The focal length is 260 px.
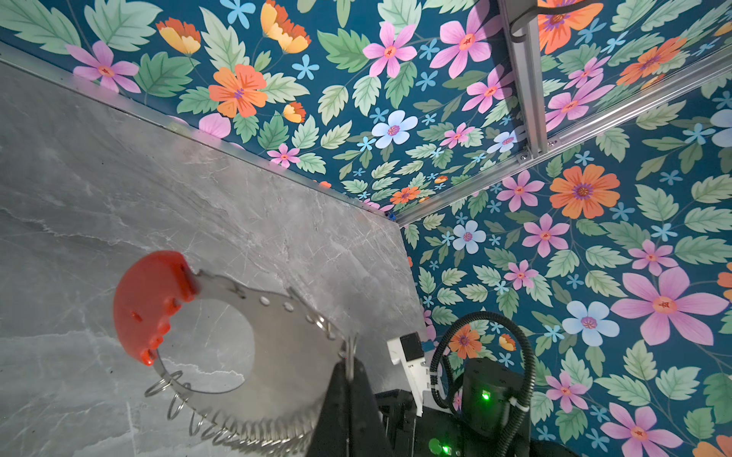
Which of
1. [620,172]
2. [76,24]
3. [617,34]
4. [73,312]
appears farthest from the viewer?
[620,172]

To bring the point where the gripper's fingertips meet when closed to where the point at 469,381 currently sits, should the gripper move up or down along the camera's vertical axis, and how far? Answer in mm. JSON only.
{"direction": "down", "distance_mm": 110}

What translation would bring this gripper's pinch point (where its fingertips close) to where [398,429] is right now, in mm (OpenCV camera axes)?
(57, 166, 206)

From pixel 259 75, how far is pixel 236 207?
0.167 metres

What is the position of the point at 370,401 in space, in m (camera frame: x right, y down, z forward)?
(0.006, 0.046, 0.074)

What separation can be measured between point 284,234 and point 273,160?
148mm

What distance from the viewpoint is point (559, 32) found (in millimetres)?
372

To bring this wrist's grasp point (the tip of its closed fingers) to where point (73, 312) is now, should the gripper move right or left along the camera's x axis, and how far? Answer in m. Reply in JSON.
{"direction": "left", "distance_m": 0.227}

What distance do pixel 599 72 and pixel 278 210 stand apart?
0.613 meters

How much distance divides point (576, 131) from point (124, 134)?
836 mm

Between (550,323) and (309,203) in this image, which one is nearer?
(309,203)

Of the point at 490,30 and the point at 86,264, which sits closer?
the point at 86,264

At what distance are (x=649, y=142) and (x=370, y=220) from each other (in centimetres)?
60.4

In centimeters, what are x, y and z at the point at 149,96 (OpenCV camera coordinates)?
(-25.5, -16.1, 32.5)

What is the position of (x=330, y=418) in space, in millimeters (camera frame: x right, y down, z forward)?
(-6, 48, 69)

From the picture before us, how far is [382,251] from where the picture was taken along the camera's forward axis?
25.52 inches

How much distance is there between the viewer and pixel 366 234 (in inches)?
24.43

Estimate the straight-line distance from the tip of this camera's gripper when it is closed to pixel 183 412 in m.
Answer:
0.240

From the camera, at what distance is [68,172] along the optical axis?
23.8cm

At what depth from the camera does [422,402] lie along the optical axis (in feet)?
1.091

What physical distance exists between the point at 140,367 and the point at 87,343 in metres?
0.044

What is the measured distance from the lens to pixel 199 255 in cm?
30.3

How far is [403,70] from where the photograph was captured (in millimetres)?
380

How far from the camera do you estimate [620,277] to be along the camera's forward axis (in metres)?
0.529

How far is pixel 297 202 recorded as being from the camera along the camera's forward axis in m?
0.469

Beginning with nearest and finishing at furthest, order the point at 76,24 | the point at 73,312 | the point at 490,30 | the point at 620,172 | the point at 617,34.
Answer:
the point at 73,312, the point at 76,24, the point at 490,30, the point at 617,34, the point at 620,172

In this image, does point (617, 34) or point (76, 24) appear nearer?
point (76, 24)
